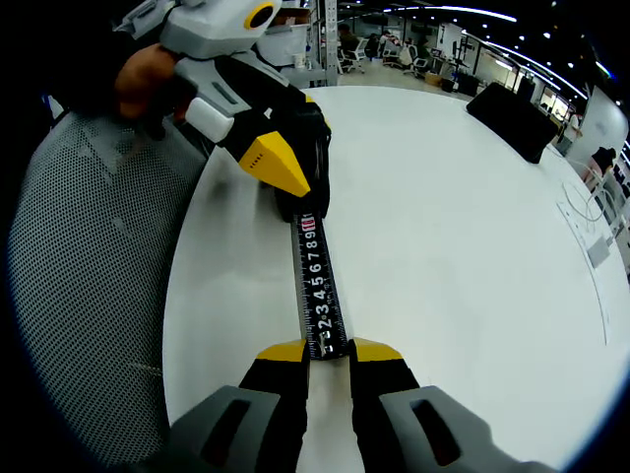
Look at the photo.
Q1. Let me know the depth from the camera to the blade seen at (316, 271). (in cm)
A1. approx. 13.9 cm

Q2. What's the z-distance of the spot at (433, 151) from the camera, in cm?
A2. approx. 24.0 cm

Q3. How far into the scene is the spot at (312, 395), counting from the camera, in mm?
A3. approx. 105 mm

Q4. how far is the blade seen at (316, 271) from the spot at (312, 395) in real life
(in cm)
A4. approx. 8.3 cm

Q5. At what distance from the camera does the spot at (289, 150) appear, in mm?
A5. approx. 124 mm

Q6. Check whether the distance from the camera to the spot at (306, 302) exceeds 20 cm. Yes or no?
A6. no

